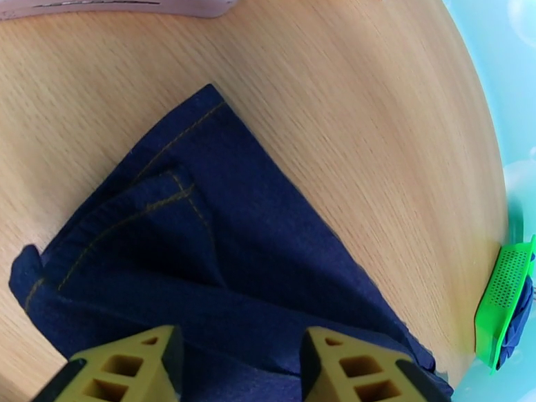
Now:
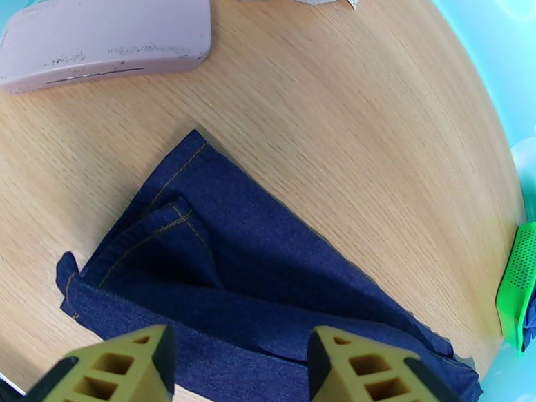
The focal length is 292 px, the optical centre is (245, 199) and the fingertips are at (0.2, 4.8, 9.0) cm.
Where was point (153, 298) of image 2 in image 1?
[135, 295]
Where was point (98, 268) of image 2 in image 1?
[66, 251]
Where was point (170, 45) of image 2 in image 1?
out of view
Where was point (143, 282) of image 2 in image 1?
[122, 273]
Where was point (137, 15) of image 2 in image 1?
out of view
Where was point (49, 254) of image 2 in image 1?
[5, 225]
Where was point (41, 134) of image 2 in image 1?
[16, 70]
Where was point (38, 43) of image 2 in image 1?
out of view
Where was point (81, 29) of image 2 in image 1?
out of view
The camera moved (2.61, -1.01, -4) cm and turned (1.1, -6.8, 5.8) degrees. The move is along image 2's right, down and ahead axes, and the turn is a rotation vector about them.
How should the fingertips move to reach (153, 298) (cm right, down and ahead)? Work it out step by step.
Match in image 1: (135, 295)
Lens distortion: small
Without the rotation = (135, 295) rotated by (-1.1, 6.8, -5.8) degrees = (182, 306)
Shift in x = 182 − 153 = 29 px
Pixels from centre = 182 − 245 = -63 px
Depth = (focal length × move right − pixels from centre × move ahead) ÷ shift = (292 × 2.61 − (-63) × (-4)) ÷ 29 = (762.12 − 252) ÷ 29 = 510.12 ÷ 29 = 17.6 cm
Right of the camera ≈ -6.0 cm
Down from the camera ≈ 6.5 cm
From the fingertips = (right, down, depth) − fingertips = (-6.0, 6.5, 17.6) − (0.2, 4.8, 9.0) = (-6.2, 1.7, 8.6) cm
If I closed now, would that point be between the fingertips? no
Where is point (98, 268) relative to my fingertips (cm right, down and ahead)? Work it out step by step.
Match in image 1: (66, 251)
Lens distortion: too large to triangulate
Depth ≈ 16.8 cm
Right of the camera ≈ -9.6 cm
Down from the camera ≈ 4.5 cm
From the fingertips = (right, down, depth) − fingertips = (-9.6, 4.5, 16.8) − (0.2, 4.8, 9.0) = (-9.8, -0.3, 7.8) cm
If I closed now, would that point be between the fingertips? no
